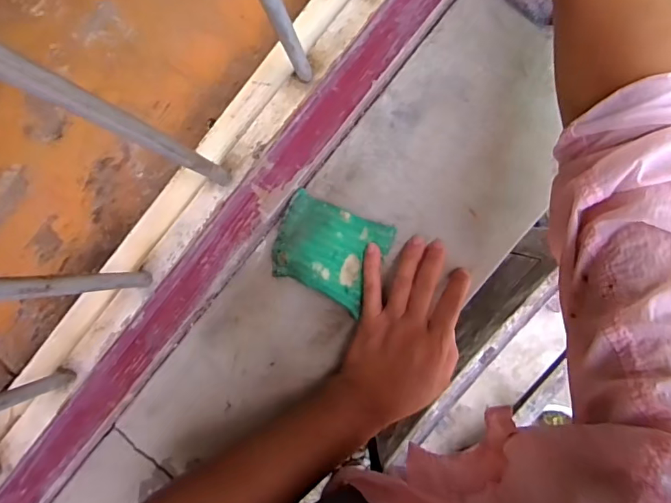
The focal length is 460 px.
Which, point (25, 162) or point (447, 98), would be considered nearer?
point (447, 98)

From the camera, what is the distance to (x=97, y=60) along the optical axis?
0.511m

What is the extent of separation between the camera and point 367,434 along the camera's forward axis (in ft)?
1.243

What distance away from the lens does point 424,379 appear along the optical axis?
38.5cm

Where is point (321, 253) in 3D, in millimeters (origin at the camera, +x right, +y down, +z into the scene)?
(-13, 2, 407)

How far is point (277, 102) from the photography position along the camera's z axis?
15.88 inches

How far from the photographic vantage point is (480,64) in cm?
41.7

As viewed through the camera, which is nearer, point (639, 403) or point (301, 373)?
point (639, 403)

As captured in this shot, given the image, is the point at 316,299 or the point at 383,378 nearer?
the point at 383,378

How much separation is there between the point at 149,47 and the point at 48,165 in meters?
0.174

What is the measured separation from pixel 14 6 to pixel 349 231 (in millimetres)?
464

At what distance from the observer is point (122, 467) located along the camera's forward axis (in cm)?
45.1

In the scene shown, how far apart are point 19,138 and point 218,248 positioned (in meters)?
0.296

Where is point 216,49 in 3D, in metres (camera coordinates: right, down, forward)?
(-0.125, -0.213, 0.487)

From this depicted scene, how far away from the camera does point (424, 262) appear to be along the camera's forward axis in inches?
15.94

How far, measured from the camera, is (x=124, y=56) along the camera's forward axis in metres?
0.507

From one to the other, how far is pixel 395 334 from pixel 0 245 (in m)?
0.455

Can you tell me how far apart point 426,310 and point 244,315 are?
17.0cm

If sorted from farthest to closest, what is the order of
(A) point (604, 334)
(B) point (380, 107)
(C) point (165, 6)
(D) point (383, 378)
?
(C) point (165, 6) > (B) point (380, 107) > (D) point (383, 378) > (A) point (604, 334)

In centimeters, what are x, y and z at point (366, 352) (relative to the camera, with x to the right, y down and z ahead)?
(2.7, 8.7, 40.1)

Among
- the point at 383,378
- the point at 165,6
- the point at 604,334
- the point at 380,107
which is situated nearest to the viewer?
the point at 604,334

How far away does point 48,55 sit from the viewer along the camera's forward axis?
1.695 ft

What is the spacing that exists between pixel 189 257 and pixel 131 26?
0.915 feet
